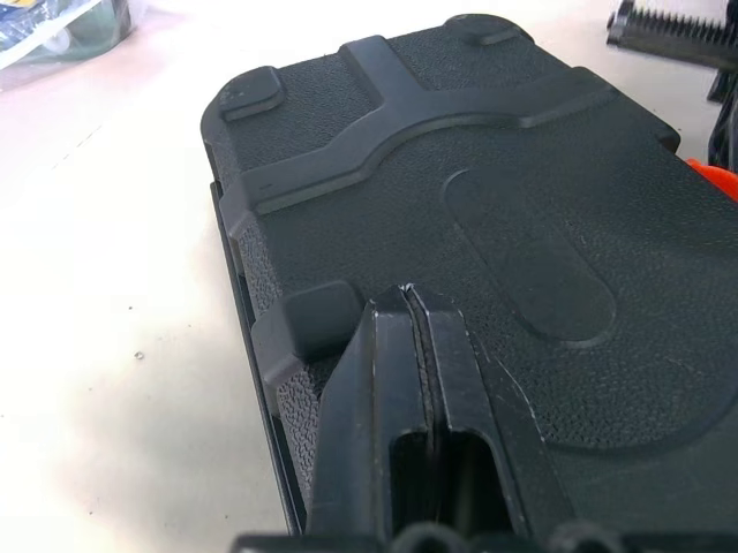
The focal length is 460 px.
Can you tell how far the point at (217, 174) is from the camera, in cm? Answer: 15.9 centimeters
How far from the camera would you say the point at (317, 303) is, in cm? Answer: 10.6 centimeters
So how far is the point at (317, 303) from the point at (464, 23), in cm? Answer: 14.8 centimeters
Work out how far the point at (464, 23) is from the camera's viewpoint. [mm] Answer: 188 millimeters
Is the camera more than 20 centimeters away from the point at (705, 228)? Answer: no
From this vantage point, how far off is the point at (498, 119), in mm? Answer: 142 millimeters
